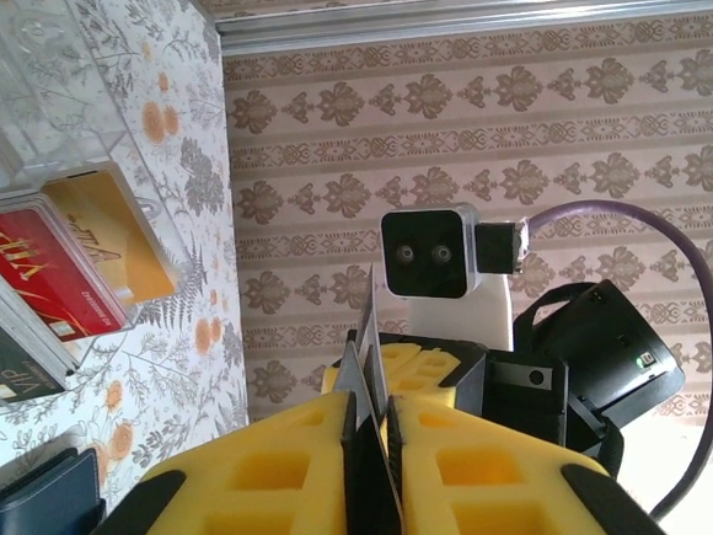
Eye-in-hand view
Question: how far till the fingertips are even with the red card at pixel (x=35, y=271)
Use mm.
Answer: 121

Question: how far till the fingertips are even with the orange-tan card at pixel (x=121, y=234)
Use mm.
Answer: 149

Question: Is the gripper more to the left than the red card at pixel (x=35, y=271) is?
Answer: no

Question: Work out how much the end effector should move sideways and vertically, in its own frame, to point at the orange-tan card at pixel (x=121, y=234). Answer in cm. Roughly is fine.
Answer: 13 left, 3 down

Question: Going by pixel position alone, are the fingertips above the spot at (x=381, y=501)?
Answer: yes

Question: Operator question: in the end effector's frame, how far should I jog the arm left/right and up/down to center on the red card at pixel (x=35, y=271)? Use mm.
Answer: 154 left, 36 down

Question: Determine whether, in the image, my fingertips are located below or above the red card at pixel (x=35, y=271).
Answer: below

